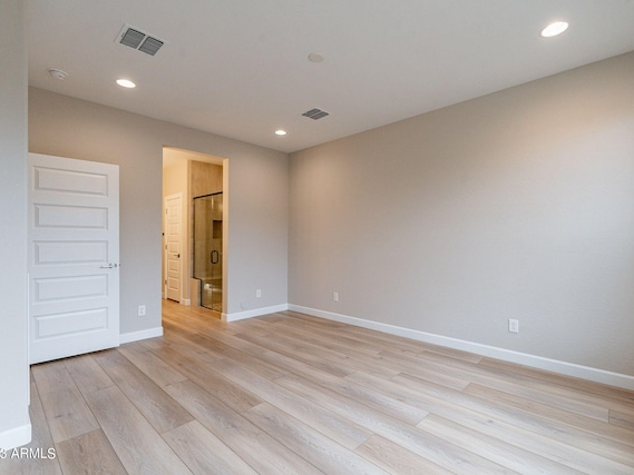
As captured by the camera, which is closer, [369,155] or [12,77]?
[12,77]

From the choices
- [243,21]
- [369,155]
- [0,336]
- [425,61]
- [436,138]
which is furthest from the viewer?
[369,155]

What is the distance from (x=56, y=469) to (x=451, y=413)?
7.79 ft

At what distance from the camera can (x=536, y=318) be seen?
2.83 meters

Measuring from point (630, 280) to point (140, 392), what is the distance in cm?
407

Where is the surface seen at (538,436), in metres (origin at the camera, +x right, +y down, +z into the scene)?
(1.39, 1.25, 1.84)

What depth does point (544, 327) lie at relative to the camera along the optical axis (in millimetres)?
2783

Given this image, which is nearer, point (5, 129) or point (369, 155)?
point (5, 129)

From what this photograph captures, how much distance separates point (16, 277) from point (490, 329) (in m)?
3.89

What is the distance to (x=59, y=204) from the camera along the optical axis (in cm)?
324

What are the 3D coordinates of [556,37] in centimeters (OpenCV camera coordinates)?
(183, -153, 223)

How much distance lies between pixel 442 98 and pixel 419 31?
3.95 ft

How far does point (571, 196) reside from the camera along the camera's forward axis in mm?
2641

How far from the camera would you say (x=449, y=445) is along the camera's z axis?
1783 millimetres

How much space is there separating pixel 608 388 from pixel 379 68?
336 centimetres

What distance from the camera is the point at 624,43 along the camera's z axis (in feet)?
7.49

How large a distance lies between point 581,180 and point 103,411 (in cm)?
425

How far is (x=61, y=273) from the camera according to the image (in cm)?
326

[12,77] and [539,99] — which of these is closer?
[12,77]

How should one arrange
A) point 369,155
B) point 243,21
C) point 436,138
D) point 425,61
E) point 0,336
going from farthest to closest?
1. point 369,155
2. point 436,138
3. point 425,61
4. point 243,21
5. point 0,336

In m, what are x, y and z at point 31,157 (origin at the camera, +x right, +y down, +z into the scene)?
(-2.71, -0.76, 3.05)

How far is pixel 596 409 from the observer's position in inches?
82.8

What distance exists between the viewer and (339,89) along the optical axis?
314 centimetres
